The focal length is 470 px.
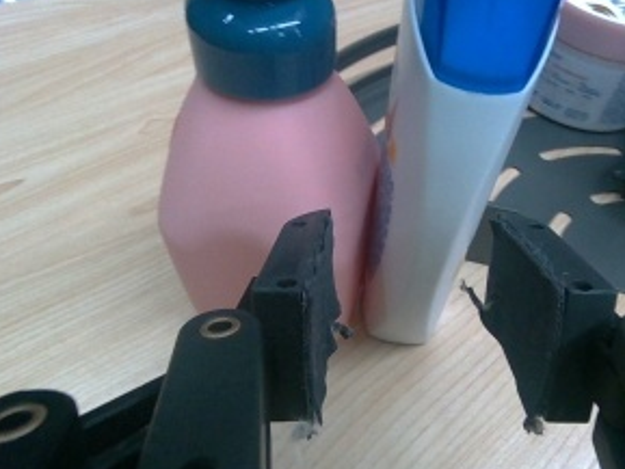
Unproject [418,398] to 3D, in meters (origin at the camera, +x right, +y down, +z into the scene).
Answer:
(0.043, 0.066, 0.184)

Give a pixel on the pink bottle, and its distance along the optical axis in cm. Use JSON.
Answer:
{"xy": [258, 180], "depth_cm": 13.9}

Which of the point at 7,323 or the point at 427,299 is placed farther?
the point at 7,323

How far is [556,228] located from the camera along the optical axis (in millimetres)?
238

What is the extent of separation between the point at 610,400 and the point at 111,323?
193 millimetres

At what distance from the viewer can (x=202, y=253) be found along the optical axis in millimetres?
160

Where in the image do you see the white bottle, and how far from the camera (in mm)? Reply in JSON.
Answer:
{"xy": [453, 161], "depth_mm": 110}

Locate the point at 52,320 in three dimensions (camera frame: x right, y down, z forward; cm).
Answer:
(-10.8, 3.6, 20.9)

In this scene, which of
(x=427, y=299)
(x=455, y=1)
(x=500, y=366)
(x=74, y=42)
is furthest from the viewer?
(x=74, y=42)

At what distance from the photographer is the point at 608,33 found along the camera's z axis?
0.239m

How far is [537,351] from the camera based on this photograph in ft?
0.258

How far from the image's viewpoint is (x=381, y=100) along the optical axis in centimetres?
30.2

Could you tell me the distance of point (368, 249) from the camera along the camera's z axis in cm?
16.3

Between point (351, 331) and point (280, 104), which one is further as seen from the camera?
point (351, 331)

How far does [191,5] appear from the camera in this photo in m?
0.121

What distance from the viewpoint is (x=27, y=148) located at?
0.905 ft

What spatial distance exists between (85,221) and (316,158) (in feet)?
0.504

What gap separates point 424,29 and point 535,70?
0.99 inches

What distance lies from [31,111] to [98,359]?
0.576 feet
